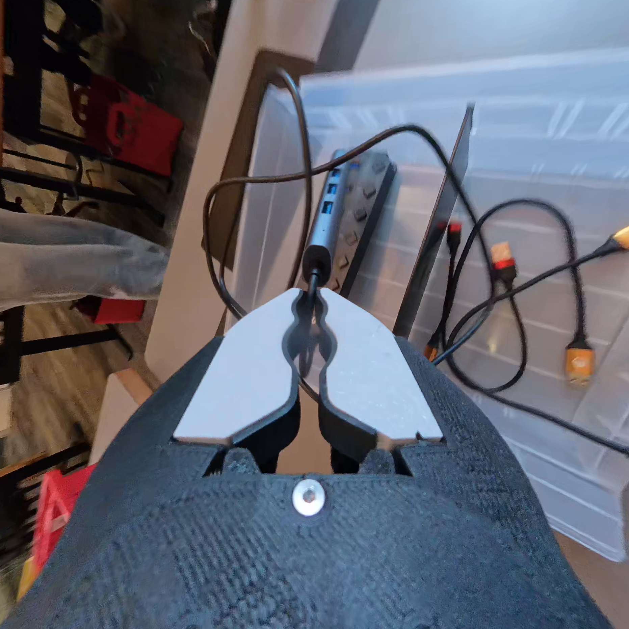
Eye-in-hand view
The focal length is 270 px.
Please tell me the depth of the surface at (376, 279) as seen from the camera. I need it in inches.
Somewhere near 11 inches.
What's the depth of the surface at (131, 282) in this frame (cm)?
About 114 centimetres.
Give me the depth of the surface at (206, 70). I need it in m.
Roughly 1.28 metres.
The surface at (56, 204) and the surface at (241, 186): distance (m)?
2.51 metres
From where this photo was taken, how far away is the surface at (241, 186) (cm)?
About 35 centimetres from the camera.
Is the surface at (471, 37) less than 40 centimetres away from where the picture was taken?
Yes.
